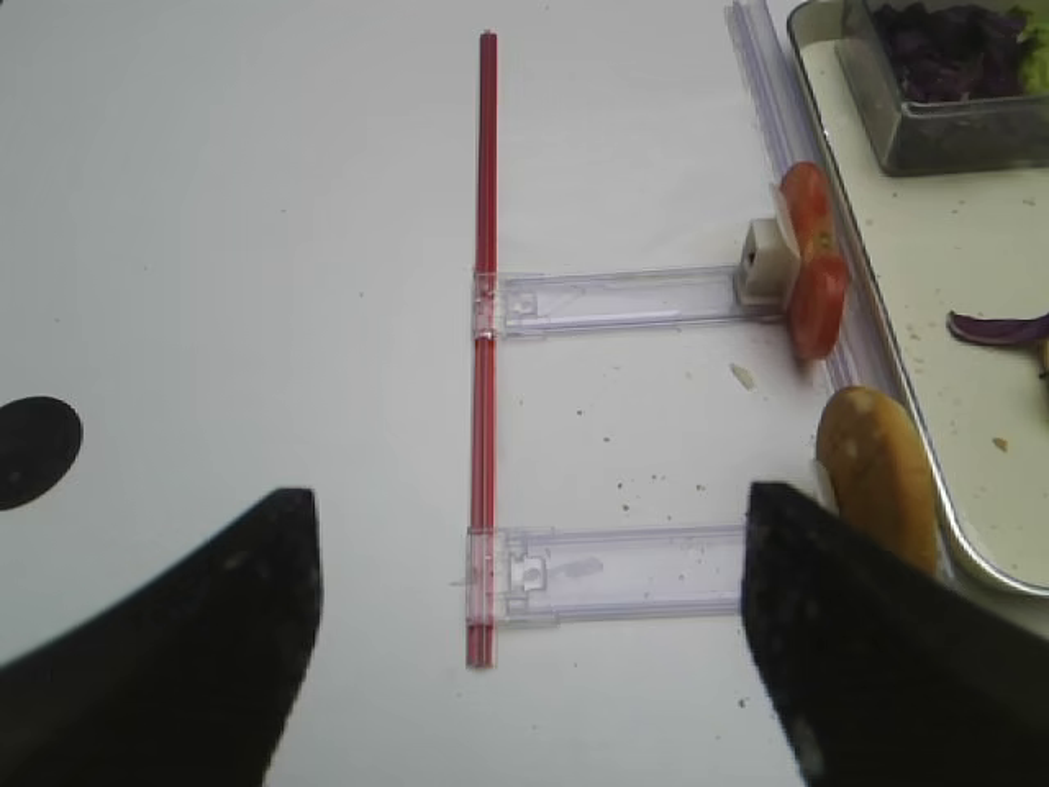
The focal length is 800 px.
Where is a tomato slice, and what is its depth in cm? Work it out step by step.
Pixel: (817, 302)
Edge pixels: (807, 359), (825, 255)
Size in the image = √((825 - 807)² + (359 - 255)²) = 106 px
Physical size ≈ 4.6 cm
Depth = focal length × physical size / size in the image = 800 × 4.6 / 106 = 34.7 cm
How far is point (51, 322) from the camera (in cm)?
42.8
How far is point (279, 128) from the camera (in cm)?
50.0
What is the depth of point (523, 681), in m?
0.313
